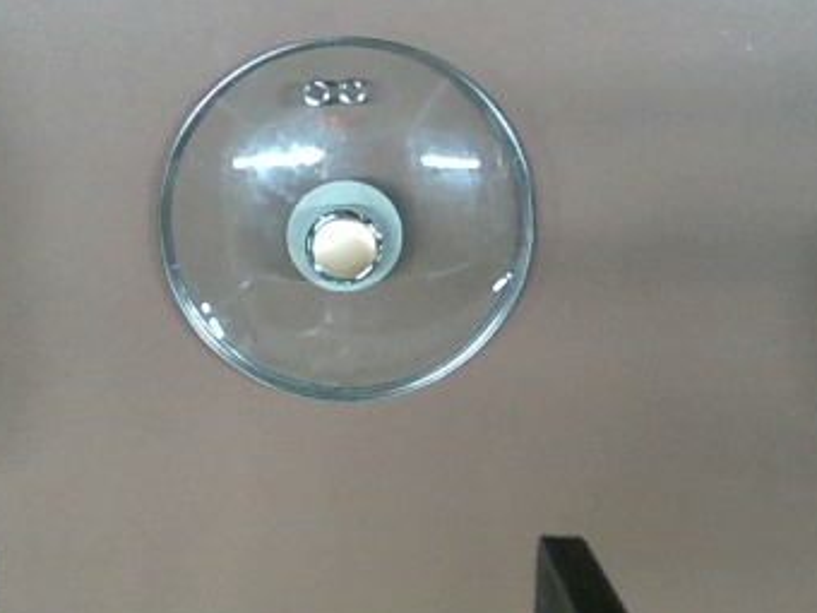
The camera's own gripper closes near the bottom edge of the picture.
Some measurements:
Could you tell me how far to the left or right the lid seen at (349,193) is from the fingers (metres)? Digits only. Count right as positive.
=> 0.026
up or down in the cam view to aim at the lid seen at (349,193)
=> up
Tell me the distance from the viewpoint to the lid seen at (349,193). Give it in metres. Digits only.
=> 0.567
